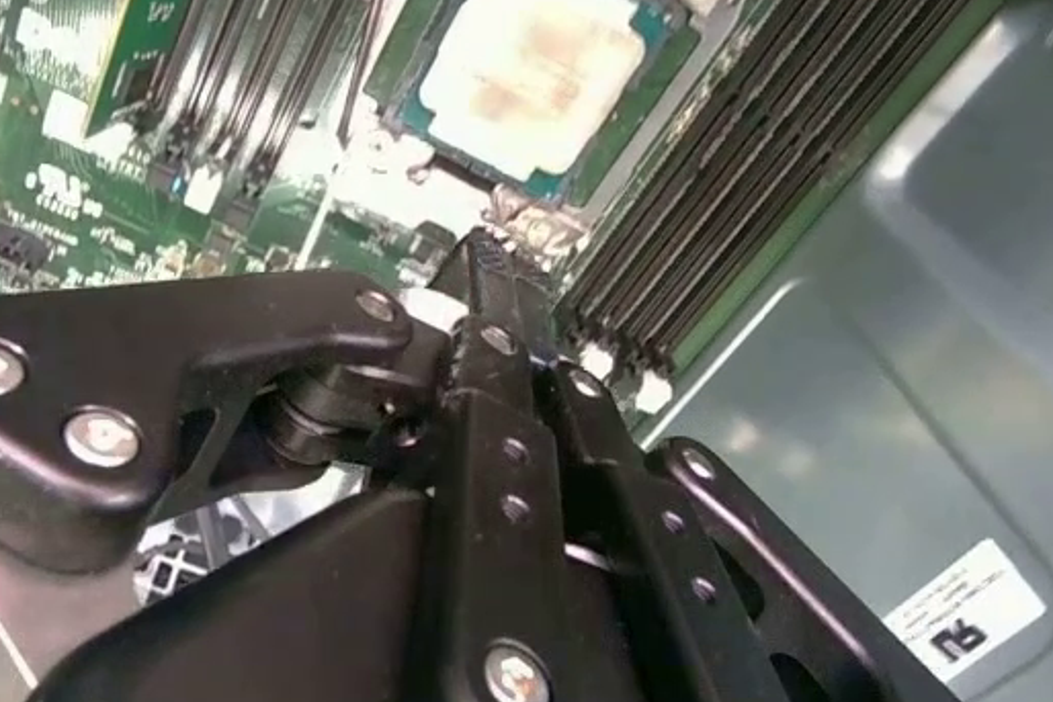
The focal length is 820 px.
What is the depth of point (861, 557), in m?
0.165
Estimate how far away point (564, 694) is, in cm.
6.3
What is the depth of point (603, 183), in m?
0.213
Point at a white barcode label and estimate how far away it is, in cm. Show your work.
Pixel: (980, 602)
Edge pixels: (937, 578), (994, 650)
Apparent span = √((994 − 937)² + (650 − 578)²) = 92 px
True span ≈ 1.5 cm
Distance from the camera = focal length × true span ÷ apparent span = 820 × 1.5 ÷ 92 = 13.4 cm
